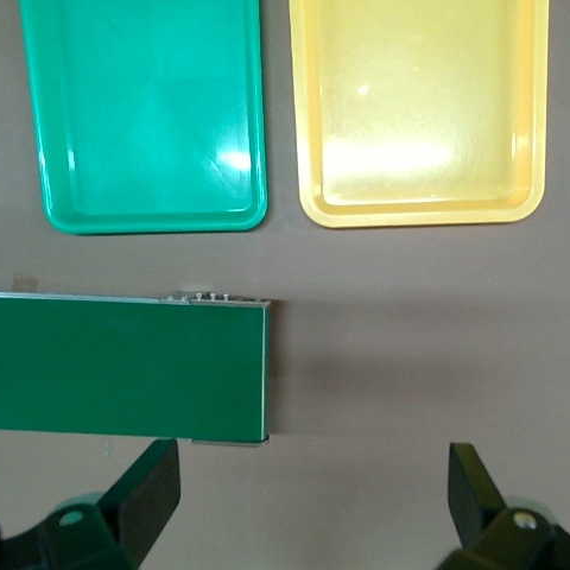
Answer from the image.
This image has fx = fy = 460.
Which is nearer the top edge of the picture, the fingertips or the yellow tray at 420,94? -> the yellow tray at 420,94
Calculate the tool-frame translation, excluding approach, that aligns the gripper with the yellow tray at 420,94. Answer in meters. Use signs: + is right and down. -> [+0.094, -0.232]
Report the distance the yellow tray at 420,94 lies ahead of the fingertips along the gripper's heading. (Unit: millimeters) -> 371
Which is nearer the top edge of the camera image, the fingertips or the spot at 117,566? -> the fingertips
